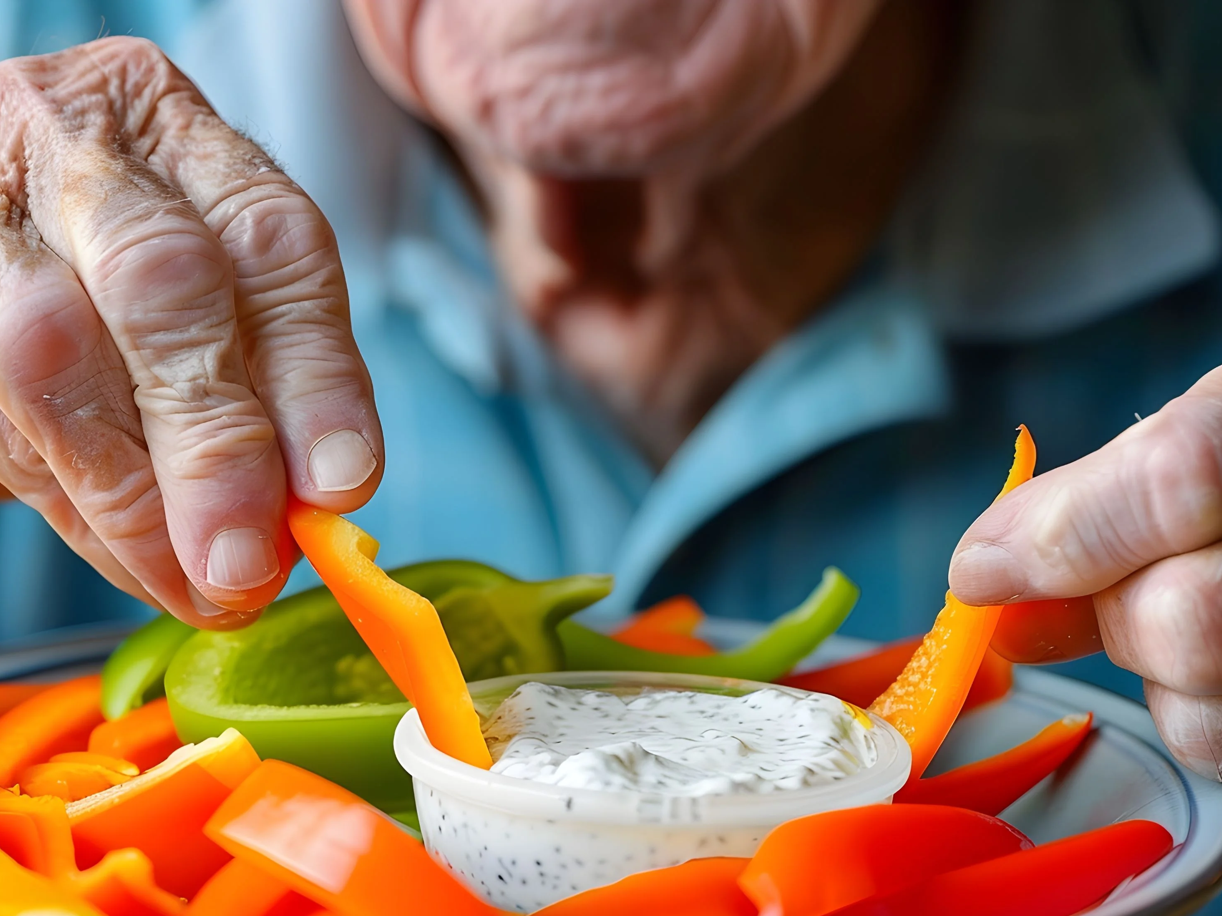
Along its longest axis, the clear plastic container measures 72 mm.
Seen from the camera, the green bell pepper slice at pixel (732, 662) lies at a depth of 383 mm.
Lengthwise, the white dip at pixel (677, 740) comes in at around 63 mm.
